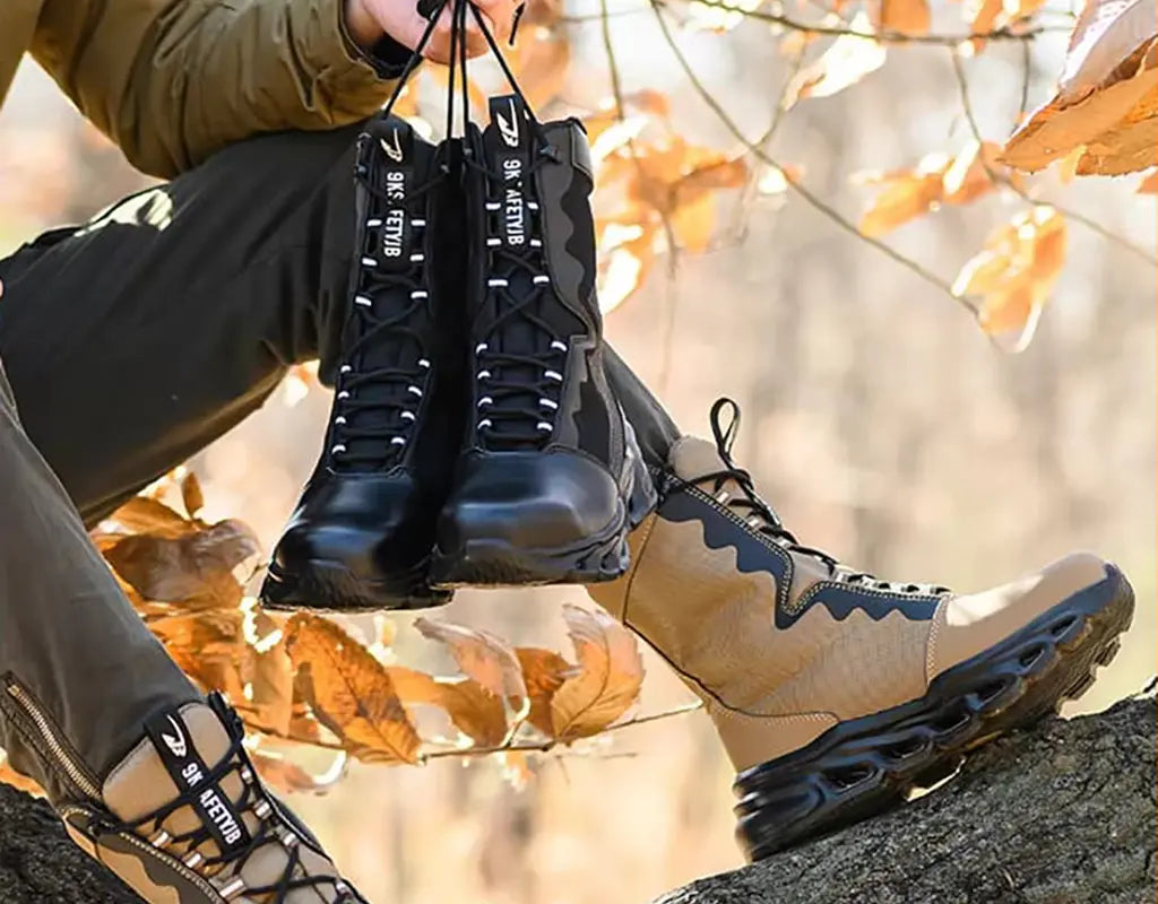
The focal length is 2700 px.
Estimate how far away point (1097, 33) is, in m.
1.340
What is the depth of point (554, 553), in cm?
161.7
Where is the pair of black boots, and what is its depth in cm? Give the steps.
Pixel: (467, 380)
Edge pixels: (435, 602), (509, 95)
Size in the image = sqrt((509 - 435)^2 + (602 - 95)^2) = 512 px
True size: about 32.2 cm
Distance = focal length * true size / size in the image = 2700 * 32.2 / 512 = 169.8 cm
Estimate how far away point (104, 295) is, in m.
1.861
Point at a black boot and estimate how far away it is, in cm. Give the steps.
Pixel: (383, 398)
Edge pixels: (355, 607), (418, 138)
Size in the image = sqrt((418 - 355)^2 + (607 - 138)^2) = 473 px
True size: about 30.0 cm
Distance = focal length * true size / size in the image = 2700 * 30.0 / 473 = 171.2 cm
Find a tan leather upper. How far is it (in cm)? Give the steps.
Pixel: (817, 646)
Edge pixels: (590, 593), (1102, 576)
Size in the image = sqrt((1102 - 590)^2 + (593 - 576)^2) = 512 px
True size: about 33.7 cm
Distance = focal length * true size / size in the image = 2700 * 33.7 / 512 = 177.7 cm
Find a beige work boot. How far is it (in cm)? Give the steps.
Pixel: (841, 650)
Edge pixels: (587, 589), (1082, 692)
Size in the image = sqrt((1082 - 587)^2 + (692 - 589)^2) = 506 px
True size: about 32.9 cm
Distance = focal length * true size / size in the image = 2700 * 32.9 / 506 = 175.6 cm
